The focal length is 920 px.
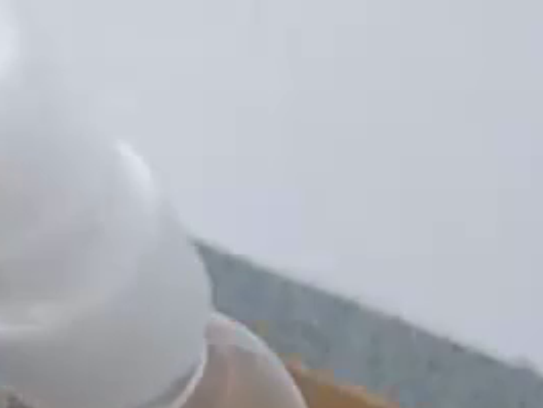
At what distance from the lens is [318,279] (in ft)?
2.127

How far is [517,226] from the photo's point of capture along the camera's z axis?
0.584 meters

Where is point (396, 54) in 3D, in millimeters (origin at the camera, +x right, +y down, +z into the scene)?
(73, -89, 571)

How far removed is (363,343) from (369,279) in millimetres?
61

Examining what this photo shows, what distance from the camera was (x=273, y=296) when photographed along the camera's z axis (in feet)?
2.023

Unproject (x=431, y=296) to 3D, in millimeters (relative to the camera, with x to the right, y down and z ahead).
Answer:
(104, 61, 623)

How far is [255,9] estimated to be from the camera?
59.4cm

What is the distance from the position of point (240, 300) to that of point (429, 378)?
5.00 inches

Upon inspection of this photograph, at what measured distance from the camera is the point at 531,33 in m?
0.537

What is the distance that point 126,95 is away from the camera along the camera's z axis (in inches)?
25.99

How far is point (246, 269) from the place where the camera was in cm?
64.1

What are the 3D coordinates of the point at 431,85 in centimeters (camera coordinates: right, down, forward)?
(9.4, -7.0, 57.1)

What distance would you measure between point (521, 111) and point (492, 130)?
0.019 meters

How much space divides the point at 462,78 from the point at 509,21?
0.041m

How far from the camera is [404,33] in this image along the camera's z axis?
0.564 meters

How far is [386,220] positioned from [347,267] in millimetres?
46

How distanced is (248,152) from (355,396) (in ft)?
0.782

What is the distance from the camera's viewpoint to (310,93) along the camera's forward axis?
60.4cm
